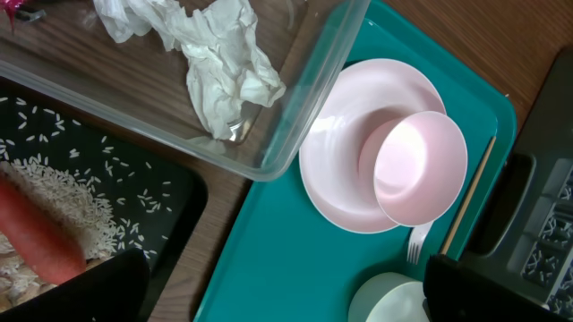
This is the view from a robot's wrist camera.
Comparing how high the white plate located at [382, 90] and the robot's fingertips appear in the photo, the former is higher.
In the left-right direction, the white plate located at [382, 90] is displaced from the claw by 4 in right.
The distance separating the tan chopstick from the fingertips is 16 in.
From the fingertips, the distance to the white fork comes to 13 in.
